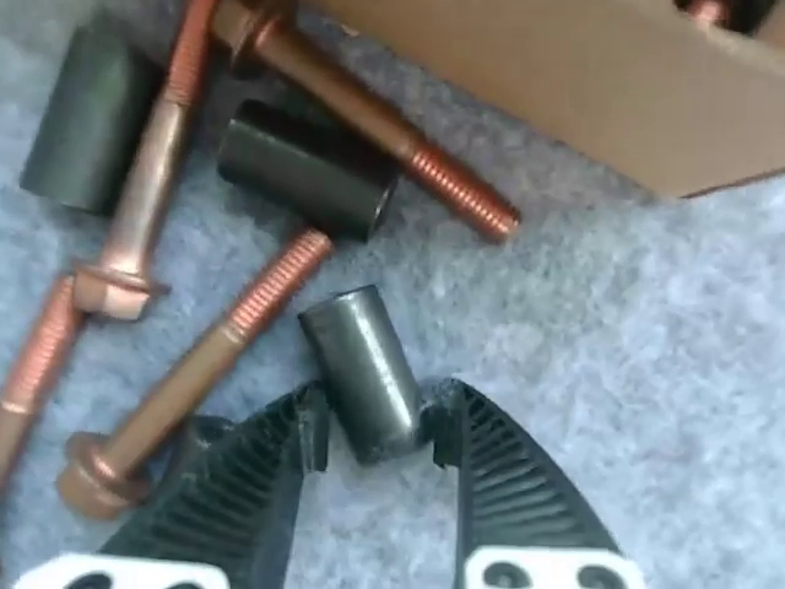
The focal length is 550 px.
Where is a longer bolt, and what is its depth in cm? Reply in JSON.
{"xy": [369, 123], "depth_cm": 10.8}
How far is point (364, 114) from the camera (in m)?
0.108
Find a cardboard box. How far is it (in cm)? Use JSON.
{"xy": [577, 86], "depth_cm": 8.6}
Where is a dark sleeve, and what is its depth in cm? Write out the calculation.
Position in the image: (362, 361)
Edge pixels: (333, 295), (400, 454)
Size in pixels = √((400 − 333)² + (454 − 295)²) = 173 px
True size ≈ 3.4 cm
Depth = focal length × true size / size in pixels = 550 × 3.4 / 173 = 10.8 cm
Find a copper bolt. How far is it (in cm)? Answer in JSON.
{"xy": [185, 382], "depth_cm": 11.3}
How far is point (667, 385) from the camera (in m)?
0.111
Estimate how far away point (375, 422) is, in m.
0.108
